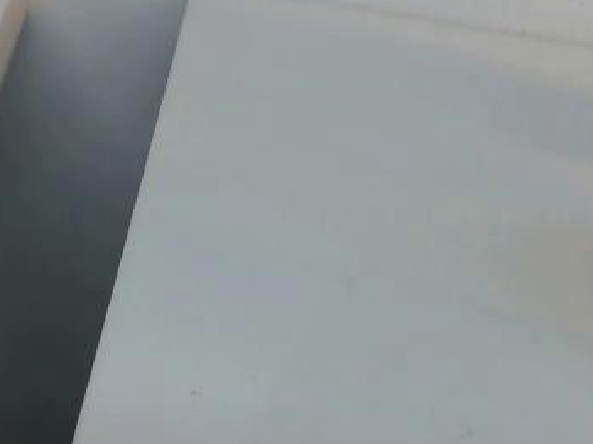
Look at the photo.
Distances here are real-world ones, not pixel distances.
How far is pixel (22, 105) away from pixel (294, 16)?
I get 19.9cm.
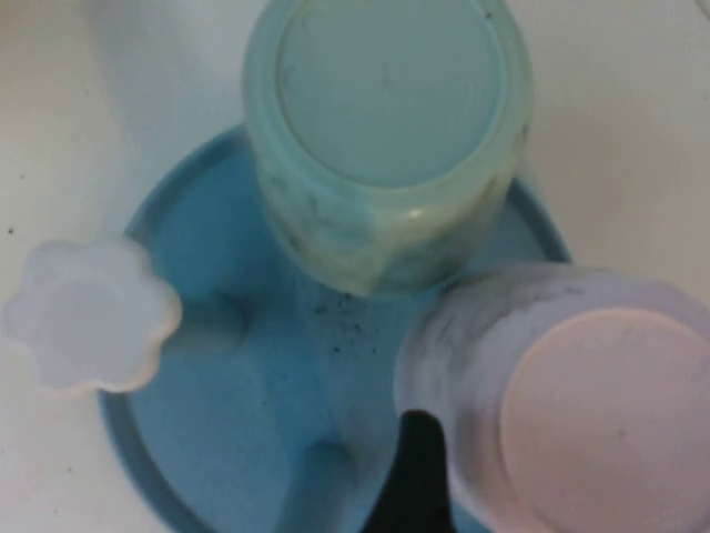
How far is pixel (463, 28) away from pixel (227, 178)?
I get 15.7cm.
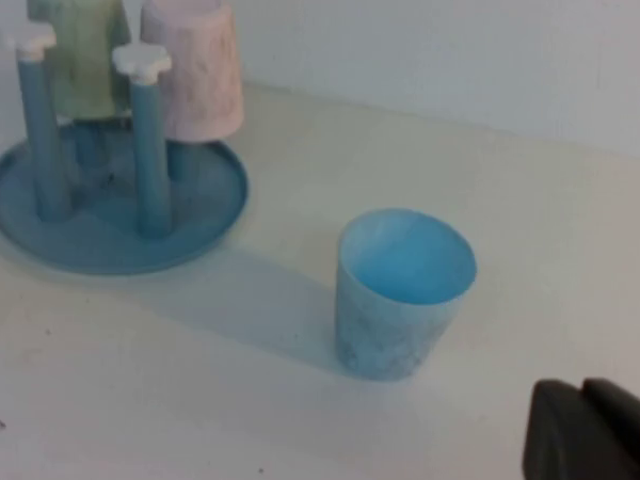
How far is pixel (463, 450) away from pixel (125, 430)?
I get 19.1cm.
